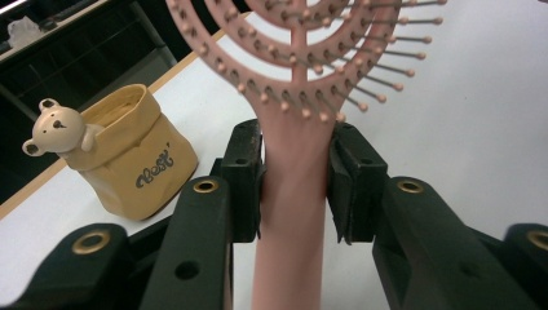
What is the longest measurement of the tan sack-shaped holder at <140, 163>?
~10.0 cm
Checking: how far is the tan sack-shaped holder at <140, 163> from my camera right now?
~20.0 cm
